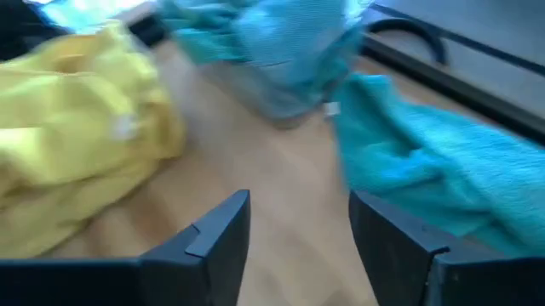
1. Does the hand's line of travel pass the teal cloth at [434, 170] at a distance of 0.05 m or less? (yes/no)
no
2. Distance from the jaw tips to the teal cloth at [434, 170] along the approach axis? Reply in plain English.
0.119 m or so.
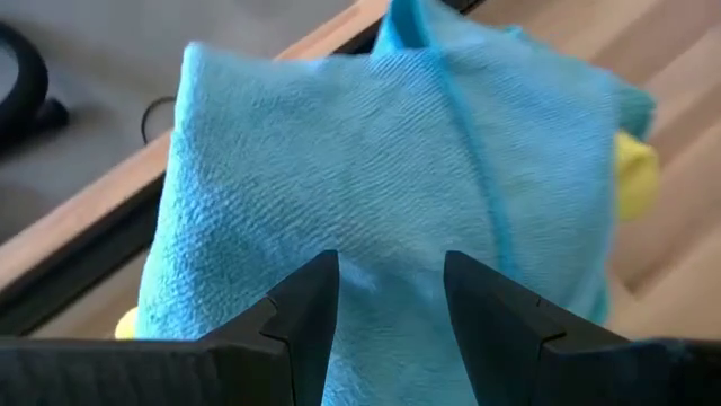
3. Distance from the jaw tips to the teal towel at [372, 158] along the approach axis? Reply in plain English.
0.019 m or so.
